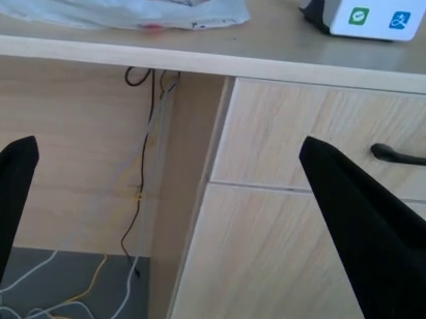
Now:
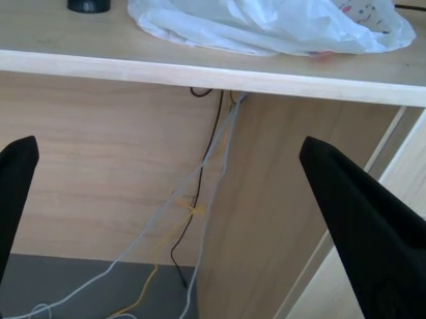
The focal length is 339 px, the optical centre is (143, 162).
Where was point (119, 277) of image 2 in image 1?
[66, 265]
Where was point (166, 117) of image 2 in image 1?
[102, 106]
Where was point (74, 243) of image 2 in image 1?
[27, 233]
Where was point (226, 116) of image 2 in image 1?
[157, 104]
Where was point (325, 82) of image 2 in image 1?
[141, 52]
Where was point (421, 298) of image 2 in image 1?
on the gripper
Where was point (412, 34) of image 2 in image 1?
[241, 10]
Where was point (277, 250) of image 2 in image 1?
[174, 228]
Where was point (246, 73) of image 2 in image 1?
[67, 43]
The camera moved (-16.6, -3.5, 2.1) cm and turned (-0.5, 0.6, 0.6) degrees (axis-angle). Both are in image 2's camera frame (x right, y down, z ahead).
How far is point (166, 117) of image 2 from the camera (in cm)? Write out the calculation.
In image 1: (102, 106)
Lens distortion: small
Corrected for the turn = (102, 106) rotated by (0.5, -0.6, -0.6) degrees = (98, 103)
Parallax in x = 98 − 166 = -68 px
Pixels from centre = 98 − 143 = -45 px
Depth = (focal length × move right − pixels from centre × move ahead) / parallax = (339 × (-16.6) − (-45) × 2.1) / (-68) = (-5627.4 − (-94.5)) / (-68) = -5532.9 / (-68) = 81.4 cm
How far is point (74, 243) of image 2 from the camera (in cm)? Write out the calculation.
In image 1: (27, 233)
Lens distortion: small
Corrected for the turn = (27, 233) rotated by (0.5, -0.6, -0.6) degrees = (24, 231)
Parallax in x = 24 − 74 = -50 px
Pixels from centre = 24 − 143 = -119 px
Depth = (focal length × move right − pixels from centre × move ahead) / parallax = (339 × (-16.6) − (-119) × 2.1) / (-50) = (-5627.4 − (-249.9)) / (-50) = -5377.5 / (-50) = 107.5 cm
